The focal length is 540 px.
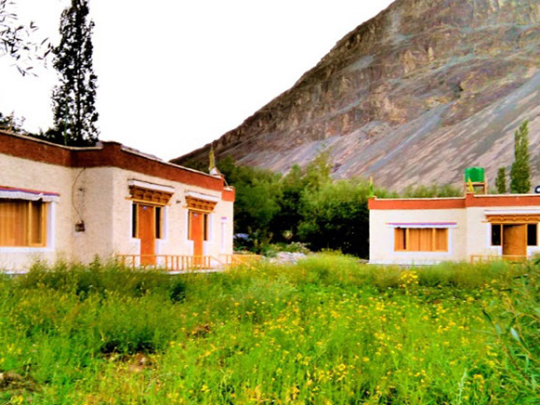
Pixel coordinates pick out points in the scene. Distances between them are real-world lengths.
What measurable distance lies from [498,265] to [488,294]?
5.69 meters

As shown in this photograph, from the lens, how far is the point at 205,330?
8643 mm

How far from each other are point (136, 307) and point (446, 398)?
4.99 m

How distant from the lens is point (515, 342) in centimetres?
364

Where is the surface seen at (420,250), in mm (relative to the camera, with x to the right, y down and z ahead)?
(7689, 2444, 27339)

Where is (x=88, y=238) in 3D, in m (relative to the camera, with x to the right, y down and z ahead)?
(-5.41, 1.07, 16.01)

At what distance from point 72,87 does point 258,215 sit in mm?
15219

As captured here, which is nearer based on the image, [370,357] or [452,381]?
[452,381]

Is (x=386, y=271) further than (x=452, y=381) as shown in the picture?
Yes

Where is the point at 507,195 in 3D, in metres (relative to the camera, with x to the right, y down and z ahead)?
(11.25, -0.33, 25.39)

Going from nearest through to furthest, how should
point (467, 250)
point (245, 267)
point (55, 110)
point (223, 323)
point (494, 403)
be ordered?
point (494, 403) < point (223, 323) < point (245, 267) < point (467, 250) < point (55, 110)

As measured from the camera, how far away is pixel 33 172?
14963 millimetres

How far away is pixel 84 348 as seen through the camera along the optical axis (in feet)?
22.9

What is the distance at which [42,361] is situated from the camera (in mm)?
6187

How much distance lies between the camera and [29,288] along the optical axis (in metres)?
10.1

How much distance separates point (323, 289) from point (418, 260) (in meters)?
14.9

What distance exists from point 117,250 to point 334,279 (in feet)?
21.2

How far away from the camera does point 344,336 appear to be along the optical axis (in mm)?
7099

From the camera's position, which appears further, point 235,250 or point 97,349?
point 235,250

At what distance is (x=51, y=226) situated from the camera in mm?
15446

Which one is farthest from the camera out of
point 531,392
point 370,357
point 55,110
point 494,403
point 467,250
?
point 55,110

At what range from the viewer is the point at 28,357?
6457 millimetres

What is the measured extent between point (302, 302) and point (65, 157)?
29.8 feet
